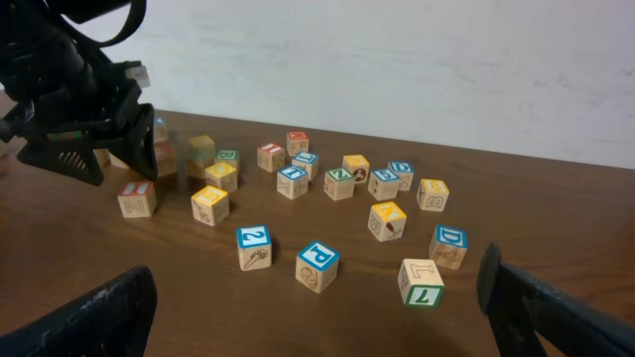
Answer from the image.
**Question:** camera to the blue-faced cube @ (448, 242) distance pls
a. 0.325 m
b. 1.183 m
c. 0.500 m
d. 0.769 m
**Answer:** a

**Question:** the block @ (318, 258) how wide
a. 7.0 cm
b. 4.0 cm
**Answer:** b

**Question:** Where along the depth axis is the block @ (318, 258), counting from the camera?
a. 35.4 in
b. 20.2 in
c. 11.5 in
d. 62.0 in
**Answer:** c

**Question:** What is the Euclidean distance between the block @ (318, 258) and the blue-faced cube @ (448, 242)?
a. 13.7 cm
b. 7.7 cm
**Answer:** a

